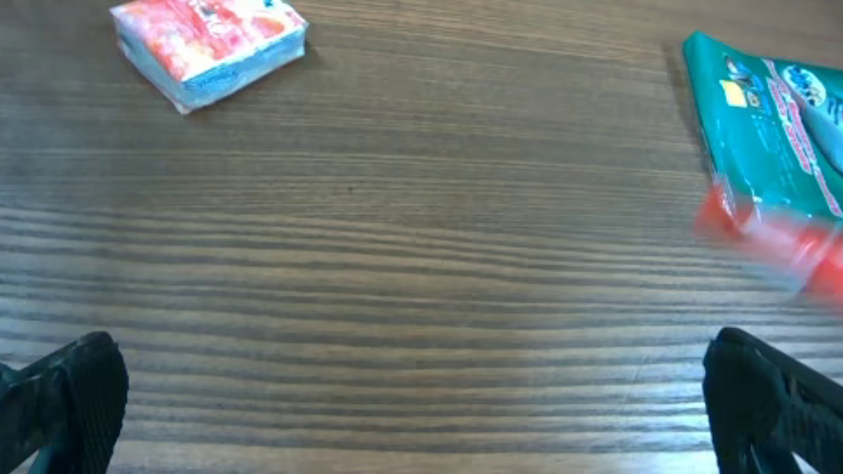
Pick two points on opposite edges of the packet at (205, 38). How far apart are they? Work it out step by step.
Physical size ~ 7.4 cm
Opposite edges: (136, 66), (288, 5)
Size in pixels = sqrt((288 - 136)**2 + (66 - 5)**2) = 164 px
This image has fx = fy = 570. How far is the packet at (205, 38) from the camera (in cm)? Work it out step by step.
Distance = focal length * physical size / size in pixels = 570 * 7.4 / 164 = 25.7 cm
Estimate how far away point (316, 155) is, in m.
0.27
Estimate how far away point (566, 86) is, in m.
0.33
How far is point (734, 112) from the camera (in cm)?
33.7
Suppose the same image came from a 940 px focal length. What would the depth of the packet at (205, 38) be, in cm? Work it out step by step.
Distance = focal length * physical size / size in pixels = 940 * 7.4 / 164 = 42.4 cm
